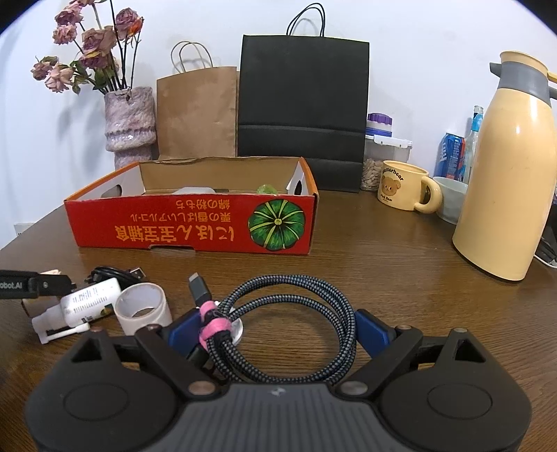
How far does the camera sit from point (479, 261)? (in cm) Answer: 26.8 cm
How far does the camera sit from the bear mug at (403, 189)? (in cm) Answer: 42.3 cm
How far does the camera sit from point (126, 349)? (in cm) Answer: 7.5 cm
